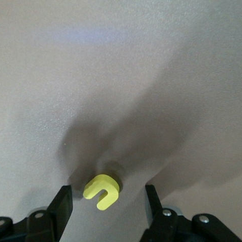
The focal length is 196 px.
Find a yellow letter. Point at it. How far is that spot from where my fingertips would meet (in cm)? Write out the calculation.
Where the fingertips would meet: at (108, 192), depth ≈ 16.4 cm
Yellow letter: at (101, 190), depth ≈ 15.7 cm
Forward = object depth - fingertip depth = 15.7 - 16.4 = -0.7 cm
Right of the fingertips ≈ -0.5 cm
Down from the fingertips ≈ -0.4 cm
Total distance = √(forward² + right² + down²) = √((-0.7)² + (-0.5)² + (-0.4)²) = 0.9 cm
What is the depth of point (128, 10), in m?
0.116
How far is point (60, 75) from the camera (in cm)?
13.1
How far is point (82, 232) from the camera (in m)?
0.173
